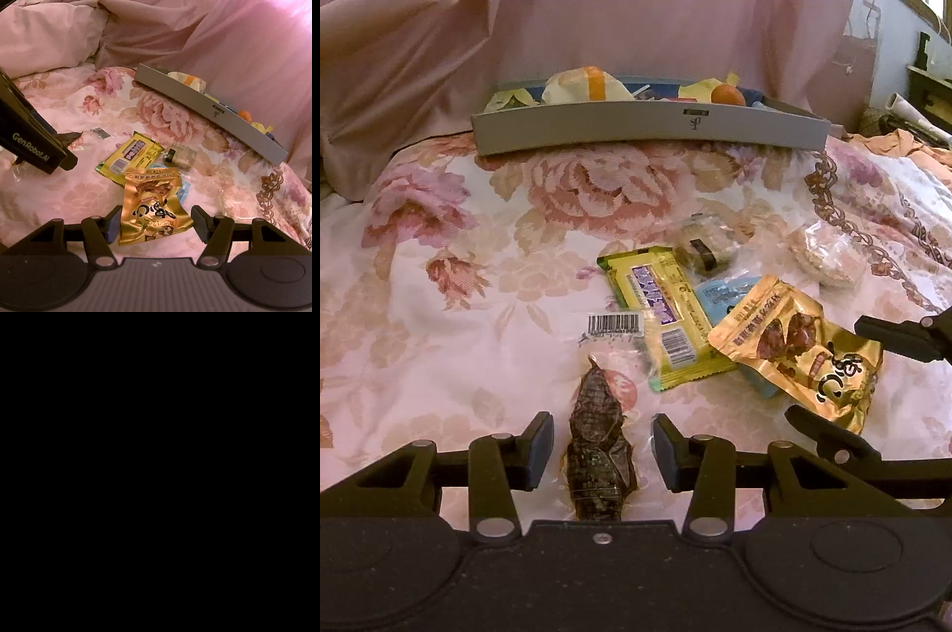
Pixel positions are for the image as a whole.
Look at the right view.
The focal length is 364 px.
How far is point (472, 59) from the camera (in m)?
0.363
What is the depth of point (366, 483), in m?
0.067
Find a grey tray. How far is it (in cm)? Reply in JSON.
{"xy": [647, 129], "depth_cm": 26.5}
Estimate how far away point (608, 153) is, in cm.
28.2
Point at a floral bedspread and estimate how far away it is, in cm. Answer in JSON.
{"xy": [414, 272], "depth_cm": 23.4}
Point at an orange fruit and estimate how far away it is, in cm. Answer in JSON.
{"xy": [728, 95], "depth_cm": 27.6}
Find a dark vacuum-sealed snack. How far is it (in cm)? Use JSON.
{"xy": [601, 453], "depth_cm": 13.7}
